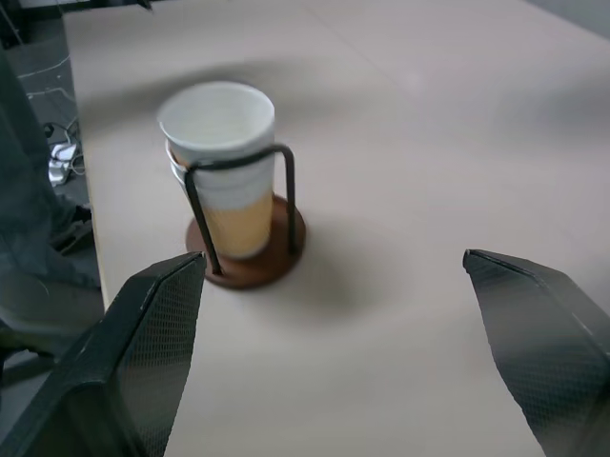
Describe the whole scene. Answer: A pale tabletop fills most of the view, with white and tan paper cups in a dark wire holder towards the left. Two black gripper fingers reach in from the lower corners. Past the table's left edge, a person's dark trouser leg and some cables on the floor are visible.
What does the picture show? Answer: Paper cups sit in a dark wire holder with a round brown base on a pale table, with black gripper fingers in the foreground.
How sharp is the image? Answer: Somewhat blurry and soft.
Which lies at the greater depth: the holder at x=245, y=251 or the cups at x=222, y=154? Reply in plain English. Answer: I'd go with the holder.
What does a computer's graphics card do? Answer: It processes and produces the images shown on a display.
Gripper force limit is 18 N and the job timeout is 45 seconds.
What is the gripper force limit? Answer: The gripper force limit is 18 N.
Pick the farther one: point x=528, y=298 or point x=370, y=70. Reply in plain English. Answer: Probably point x=370, y=70.
